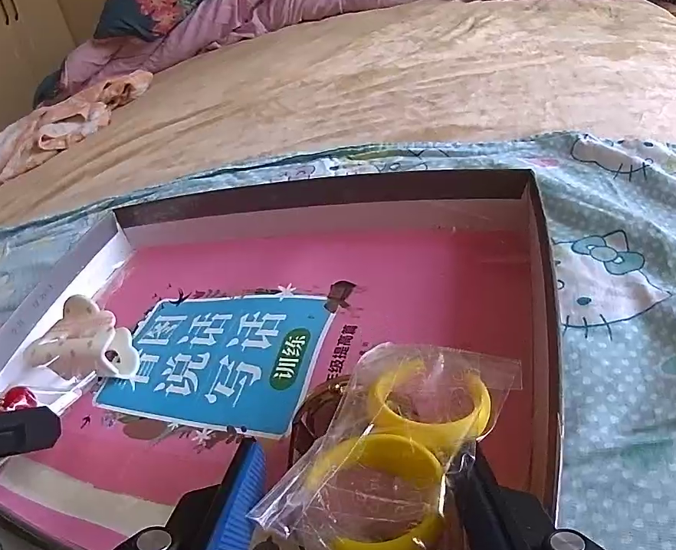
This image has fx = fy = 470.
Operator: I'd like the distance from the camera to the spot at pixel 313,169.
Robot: 366 mm
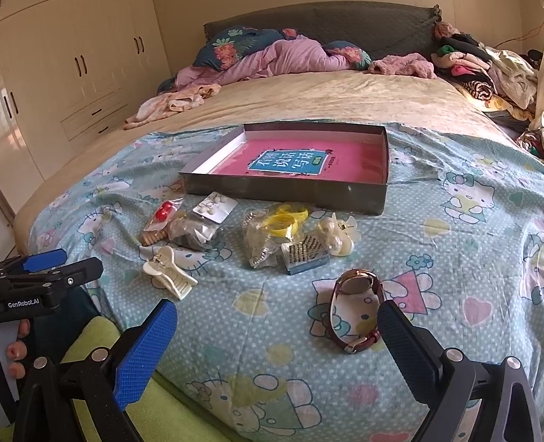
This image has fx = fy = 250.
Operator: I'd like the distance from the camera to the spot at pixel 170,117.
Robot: 972 mm
